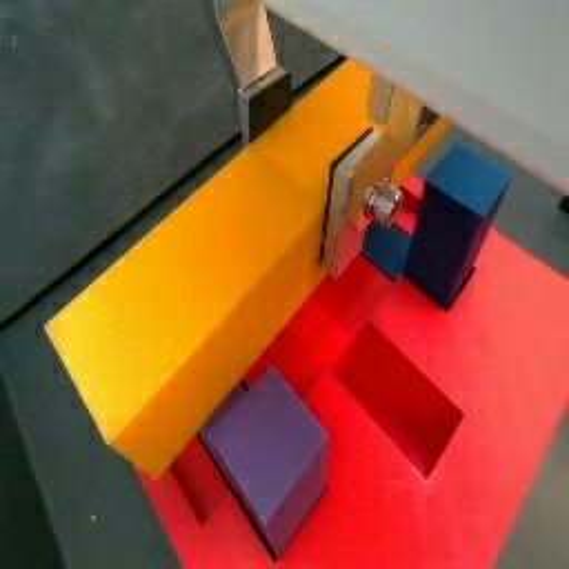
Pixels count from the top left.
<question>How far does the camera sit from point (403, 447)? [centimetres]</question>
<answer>~21.2 centimetres</answer>
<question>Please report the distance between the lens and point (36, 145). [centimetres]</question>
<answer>~29.2 centimetres</answer>
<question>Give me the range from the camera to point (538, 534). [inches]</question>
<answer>~7.6 inches</answer>
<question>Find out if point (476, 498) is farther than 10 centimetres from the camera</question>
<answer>yes</answer>
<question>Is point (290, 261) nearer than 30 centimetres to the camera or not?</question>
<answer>yes</answer>
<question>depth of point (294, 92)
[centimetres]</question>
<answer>~41.4 centimetres</answer>
